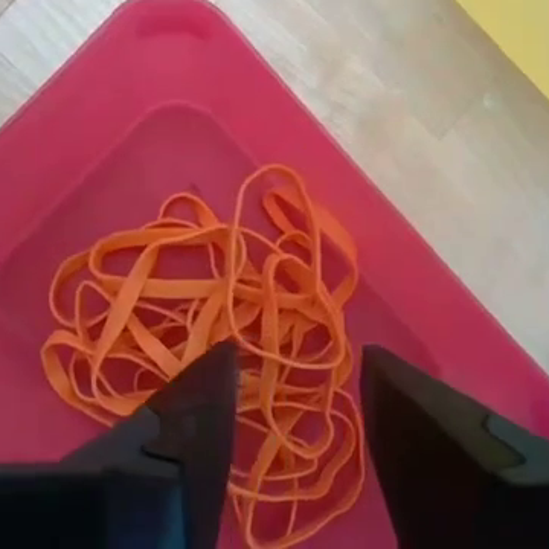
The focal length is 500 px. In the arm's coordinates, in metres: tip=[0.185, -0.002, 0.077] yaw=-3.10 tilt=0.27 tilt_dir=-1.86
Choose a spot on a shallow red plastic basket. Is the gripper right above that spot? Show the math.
Shallow red plastic basket: at (165, 113)
Going straight down, the gripper lands at: (271, 312)
Offset right in the image ≈ -0.037 m
Offset up in the image ≈ 0.072 m
Image right, in the arm's axes = (cos(yaw), sin(yaw)) = (cos(-3.10), sin(-3.10)) = (-0.999, -0.042)
Image up, in the arm's axes = (-sin(yaw), cos(yaw)) = (0.042, -0.999)
Move = offset right × image right + offset up × image up = -0.037 × (-0.999, -0.042) + 0.072 × (0.042, -0.999) = (0.040, -0.070) m
Goal = tip + move = (0.185, -0.002) + (0.040, -0.070) = (0.225, -0.072) m
Distance to move = √(0.040² + (-0.070)²) = 0.081 m
Lined up (within 0.02 m)? 0.081 ≥ 0.02, so no
